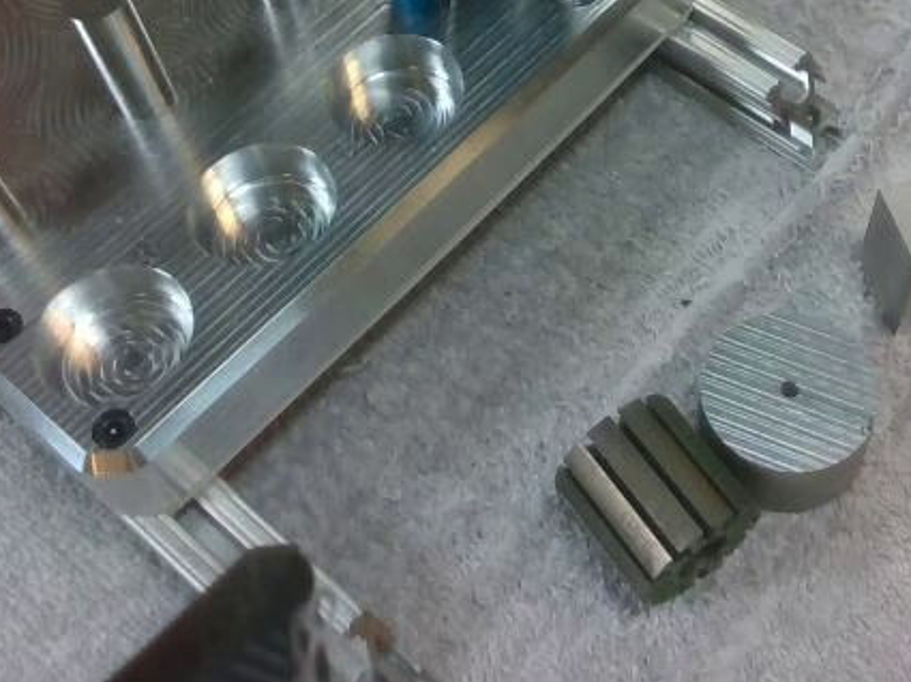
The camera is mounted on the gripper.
Set the gripper width for the round grey disc: how wide is it? In centimeters, please. Tell me briefly.
Close to 4.5 cm.
what is distance of the round grey disc to the camera
In centimeters, please. Answer in a sentence.
I'd say 34.9 cm.
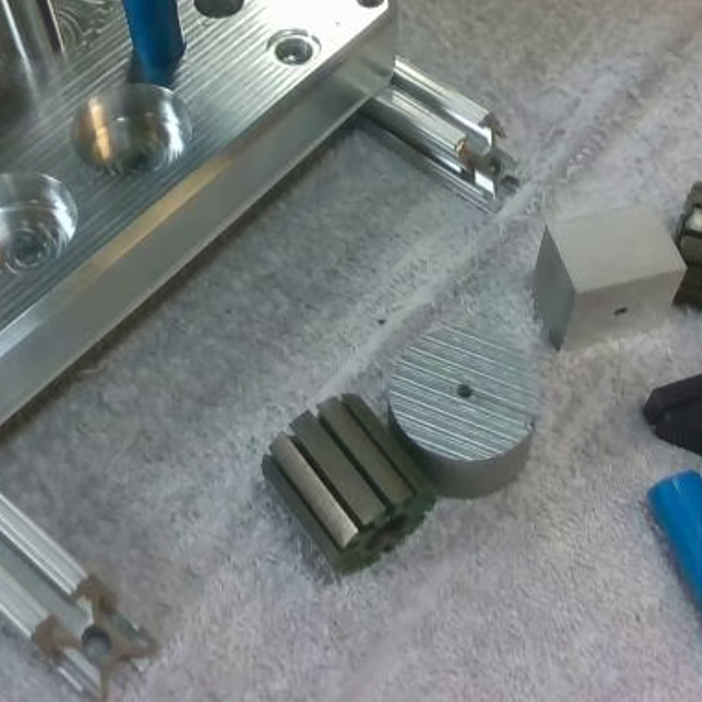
Set the gripper width for the small grey block: how wide is it? In centimeters, please. Tell me briefly.
Close to 5.1 cm.
what is distance of the small grey block to the camera
In centimeters, please. Answer in a sentence.
I'd say 36.5 cm.
